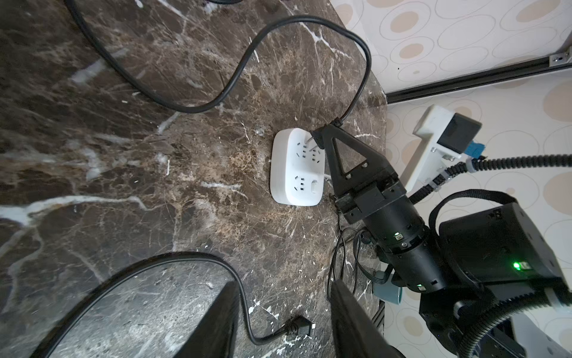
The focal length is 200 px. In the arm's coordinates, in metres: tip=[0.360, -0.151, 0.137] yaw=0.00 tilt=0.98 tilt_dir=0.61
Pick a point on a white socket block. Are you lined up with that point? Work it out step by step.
White socket block: at (297, 168)
Going straight down, the gripper lands at: (173, 243)
Gap right in the picture ≈ 0.141 m
Gap up in the picture ≈ 0.068 m
Picture right, in the arm's axes = (cos(yaw), sin(yaw)) = (cos(0.00), sin(0.00)) = (1.000, 0.000)
Picture up, in the arm's axes = (-sin(yaw), cos(yaw)) = (0.000, 1.000)
Move = gap right × picture right + gap up × picture up = 0.141 × (1.000, 0.000) + 0.068 × (0.000, 1.000) = (0.141, 0.068) m
New position = tip + move = (0.360, -0.151) + (0.141, 0.068) = (0.501, -0.083) m
Length of the move = √(0.141² + 0.068²) = 0.157 m
Lined up (within 0.02 m)? 0.157 ≥ 0.02, so no
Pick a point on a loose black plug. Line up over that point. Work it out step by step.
Loose black plug: at (298, 325)
Going straight down, the gripper lands at: (173, 243)
Gap right in the picture ≈ 0.175 m
Gap up in the picture ≈ -0.150 m
Picture right, in the arm's axes = (cos(yaw), sin(yaw)) = (cos(0.00), sin(0.00)) = (1.000, 0.000)
Picture up, in the arm's axes = (-sin(yaw), cos(yaw)) = (0.000, 1.000)
Move = gap right × picture right + gap up × picture up = 0.175 × (1.000, 0.000) + (-0.150) × (0.000, 1.000) = (0.175, -0.150) m
New position = tip + move = (0.360, -0.151) + (0.175, -0.150) = (0.535, -0.301) m
Length of the move = √(0.175² + (-0.150)²) = 0.230 m
Lined up before moving (within 0.02 m)? 0.230 ≥ 0.02, so no
